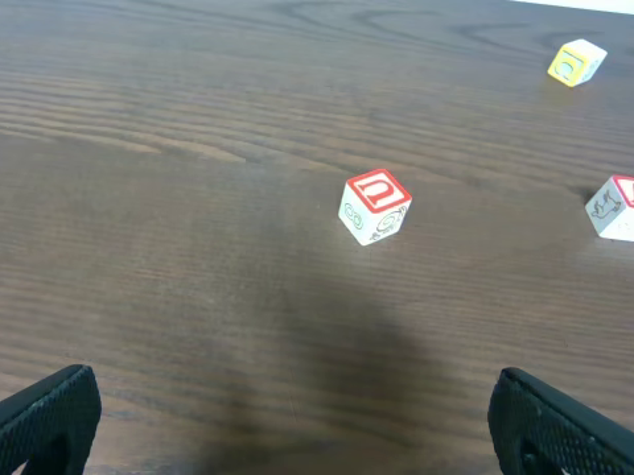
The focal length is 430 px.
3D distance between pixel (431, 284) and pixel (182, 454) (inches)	6.4
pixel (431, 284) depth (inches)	10.2
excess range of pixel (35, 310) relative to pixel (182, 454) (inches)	1.2
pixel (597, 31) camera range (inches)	20.3
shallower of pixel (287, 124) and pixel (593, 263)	pixel (593, 263)
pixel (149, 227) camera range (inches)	10.1
